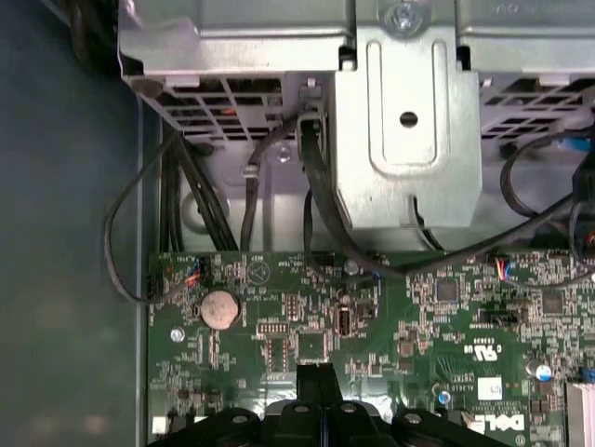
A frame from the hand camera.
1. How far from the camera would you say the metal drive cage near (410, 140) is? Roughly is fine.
0.12 m
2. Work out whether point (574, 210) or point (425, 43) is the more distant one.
Point (574, 210)
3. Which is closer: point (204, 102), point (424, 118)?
Point (424, 118)
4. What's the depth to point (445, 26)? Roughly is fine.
0.12 m
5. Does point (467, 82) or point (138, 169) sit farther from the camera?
Point (138, 169)
